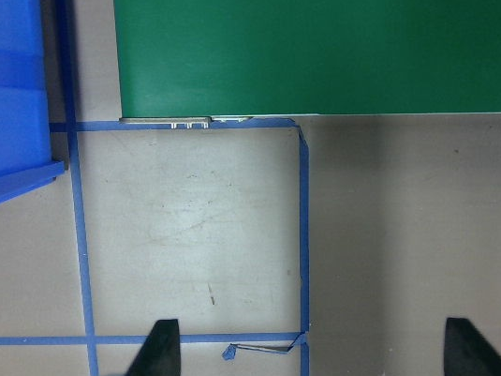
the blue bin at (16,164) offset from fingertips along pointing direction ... 232 millimeters
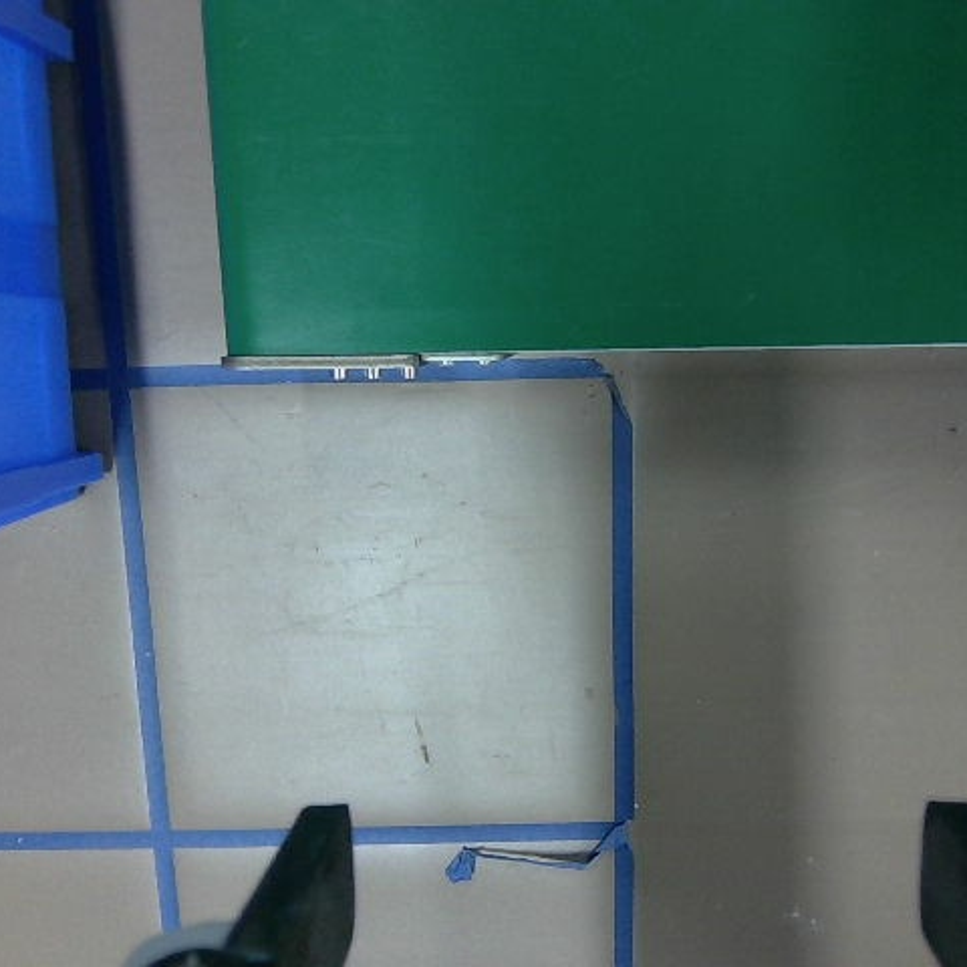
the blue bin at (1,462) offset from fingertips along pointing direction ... 231 millimeters
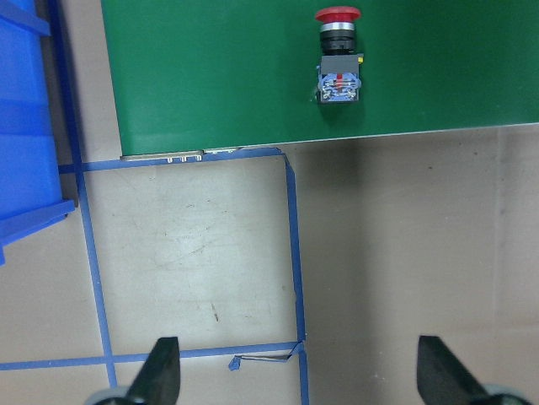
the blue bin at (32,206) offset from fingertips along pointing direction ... 231 millimeters
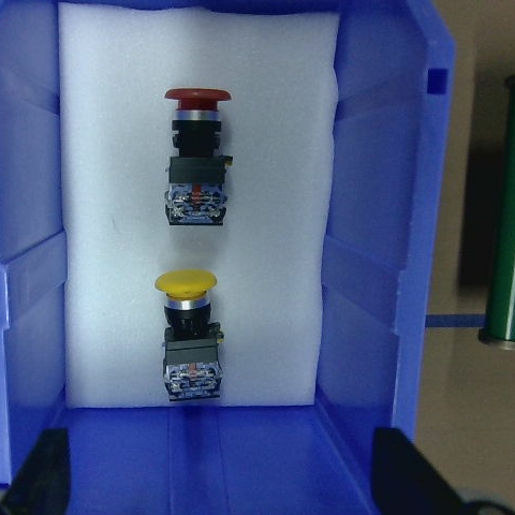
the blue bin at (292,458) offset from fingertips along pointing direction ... 129 millimeters
